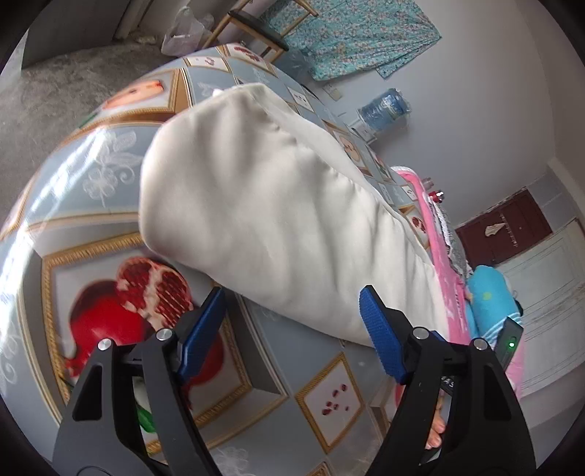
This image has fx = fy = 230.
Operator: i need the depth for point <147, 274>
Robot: 3.8 in
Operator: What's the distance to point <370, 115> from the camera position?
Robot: 61.8 in
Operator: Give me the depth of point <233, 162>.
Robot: 5.2 in
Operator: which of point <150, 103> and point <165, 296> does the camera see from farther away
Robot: point <150, 103>
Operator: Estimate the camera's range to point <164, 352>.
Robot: 2.4 in
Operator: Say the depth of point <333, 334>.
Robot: 6.1 in
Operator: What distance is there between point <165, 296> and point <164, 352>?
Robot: 1.7 in
